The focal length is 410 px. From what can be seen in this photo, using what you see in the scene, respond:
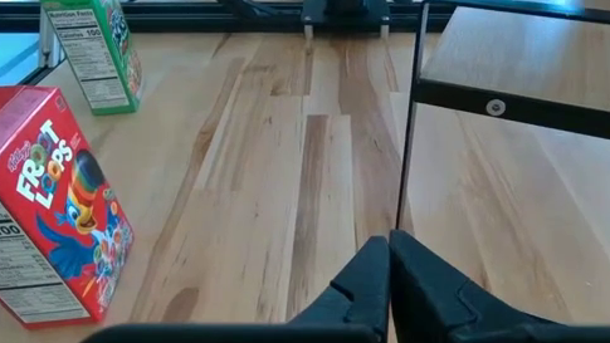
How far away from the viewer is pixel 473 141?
0.37 metres

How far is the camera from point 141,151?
39.2cm

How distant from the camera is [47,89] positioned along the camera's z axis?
231 millimetres

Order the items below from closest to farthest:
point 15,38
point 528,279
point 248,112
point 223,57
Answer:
1. point 528,279
2. point 248,112
3. point 223,57
4. point 15,38

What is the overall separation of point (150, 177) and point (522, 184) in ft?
1.03

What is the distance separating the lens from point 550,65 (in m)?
0.17

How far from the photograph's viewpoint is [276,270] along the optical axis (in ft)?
0.91

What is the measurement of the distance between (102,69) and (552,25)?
0.38 m

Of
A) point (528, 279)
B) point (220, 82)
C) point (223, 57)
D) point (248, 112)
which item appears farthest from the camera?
point (223, 57)

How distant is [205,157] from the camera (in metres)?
0.38

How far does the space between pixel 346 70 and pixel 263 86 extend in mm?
102

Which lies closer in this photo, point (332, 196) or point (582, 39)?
point (582, 39)

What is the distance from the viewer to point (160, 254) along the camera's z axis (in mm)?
295

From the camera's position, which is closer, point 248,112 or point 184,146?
point 184,146

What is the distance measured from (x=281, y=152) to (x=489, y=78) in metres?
0.23

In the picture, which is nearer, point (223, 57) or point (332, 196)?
point (332, 196)

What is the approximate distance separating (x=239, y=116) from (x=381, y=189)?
177mm

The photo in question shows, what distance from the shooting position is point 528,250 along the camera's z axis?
0.892ft

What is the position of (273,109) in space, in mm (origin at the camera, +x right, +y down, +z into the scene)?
(-31, -64, 436)

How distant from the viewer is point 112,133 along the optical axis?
416mm

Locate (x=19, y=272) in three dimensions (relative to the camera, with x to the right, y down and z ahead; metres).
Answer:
(-0.144, 0.051, 0.223)

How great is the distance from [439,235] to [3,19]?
0.68 meters

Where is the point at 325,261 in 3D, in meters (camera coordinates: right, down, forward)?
(0.014, 0.062, 0.280)
